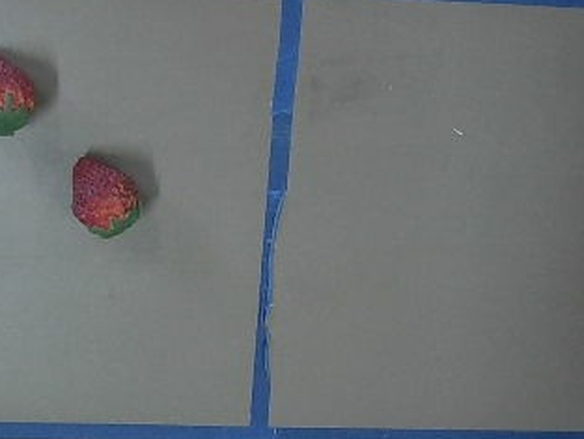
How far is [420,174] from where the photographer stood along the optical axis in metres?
0.437

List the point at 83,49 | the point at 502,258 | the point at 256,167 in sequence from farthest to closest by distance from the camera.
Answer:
1. the point at 502,258
2. the point at 256,167
3. the point at 83,49

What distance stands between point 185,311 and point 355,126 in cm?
12.7

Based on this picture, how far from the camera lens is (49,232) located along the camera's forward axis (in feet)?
1.389

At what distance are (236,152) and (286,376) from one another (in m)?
0.124

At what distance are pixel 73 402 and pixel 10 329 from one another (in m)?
0.052

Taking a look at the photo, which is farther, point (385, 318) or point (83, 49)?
point (385, 318)

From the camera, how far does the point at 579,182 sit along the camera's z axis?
449mm

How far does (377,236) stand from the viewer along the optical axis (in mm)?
445

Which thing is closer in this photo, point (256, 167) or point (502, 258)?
point (256, 167)

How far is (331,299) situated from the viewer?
0.452 m

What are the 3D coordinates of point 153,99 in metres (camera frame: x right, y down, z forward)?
(-0.066, -0.057, 0.410)

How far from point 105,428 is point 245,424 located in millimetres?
74

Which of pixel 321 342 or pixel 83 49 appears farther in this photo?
pixel 321 342

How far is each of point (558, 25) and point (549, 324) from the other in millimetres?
156

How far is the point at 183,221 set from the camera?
1.411ft

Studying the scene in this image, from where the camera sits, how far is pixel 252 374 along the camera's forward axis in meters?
0.459

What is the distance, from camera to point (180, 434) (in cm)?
46.4

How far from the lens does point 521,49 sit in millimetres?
425

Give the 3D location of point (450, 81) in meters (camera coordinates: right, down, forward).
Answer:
(0.077, -0.067, 0.425)

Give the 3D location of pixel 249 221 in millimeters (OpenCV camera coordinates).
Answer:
(-22, 1, 434)

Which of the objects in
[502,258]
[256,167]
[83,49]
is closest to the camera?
[83,49]

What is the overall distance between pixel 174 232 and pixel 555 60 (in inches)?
8.05
